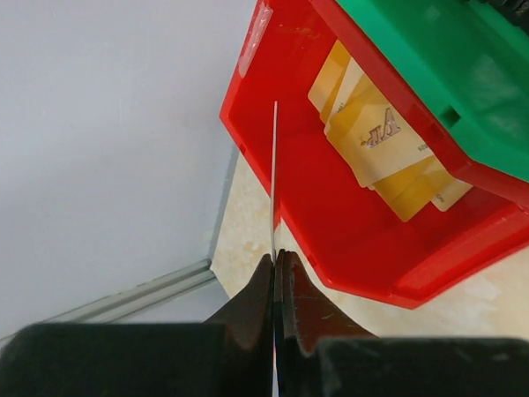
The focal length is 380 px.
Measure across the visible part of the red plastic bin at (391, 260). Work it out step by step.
Real span ≈ 17.8 cm
Opposite edges: (237, 67), (483, 267)
Span in the image = √((483 − 237)² + (267 − 67)²) = 317 px
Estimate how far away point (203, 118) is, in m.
0.379
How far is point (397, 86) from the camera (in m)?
0.150
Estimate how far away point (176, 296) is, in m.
0.574
